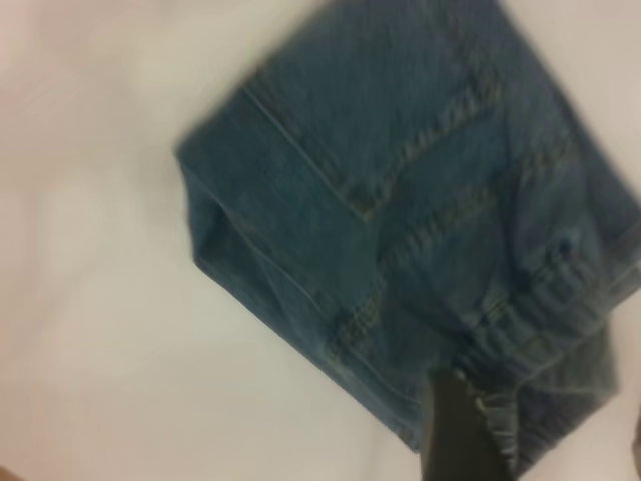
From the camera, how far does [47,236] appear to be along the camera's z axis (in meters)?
0.40

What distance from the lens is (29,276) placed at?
1.320 feet

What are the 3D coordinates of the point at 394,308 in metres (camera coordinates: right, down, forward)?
(0.049, 0.039, 0.379)

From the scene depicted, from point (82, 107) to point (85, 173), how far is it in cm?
4.1

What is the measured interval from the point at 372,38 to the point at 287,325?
181 mm

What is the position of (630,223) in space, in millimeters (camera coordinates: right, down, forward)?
(186, -13, 364)

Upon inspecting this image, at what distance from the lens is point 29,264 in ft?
1.32

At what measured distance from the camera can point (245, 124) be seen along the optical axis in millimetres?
376

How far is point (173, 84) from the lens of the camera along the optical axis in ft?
1.24

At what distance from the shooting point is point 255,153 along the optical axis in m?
0.38

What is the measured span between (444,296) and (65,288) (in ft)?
0.80

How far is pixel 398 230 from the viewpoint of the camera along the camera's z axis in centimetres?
37.2

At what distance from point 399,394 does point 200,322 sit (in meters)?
0.14

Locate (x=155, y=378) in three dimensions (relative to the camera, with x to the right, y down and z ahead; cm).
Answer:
(-10.5, 8.7, 40.2)

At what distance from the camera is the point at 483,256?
0.37 metres

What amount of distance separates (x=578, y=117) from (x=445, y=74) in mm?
82

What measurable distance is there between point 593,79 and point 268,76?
18.9cm

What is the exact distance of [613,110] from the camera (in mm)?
357
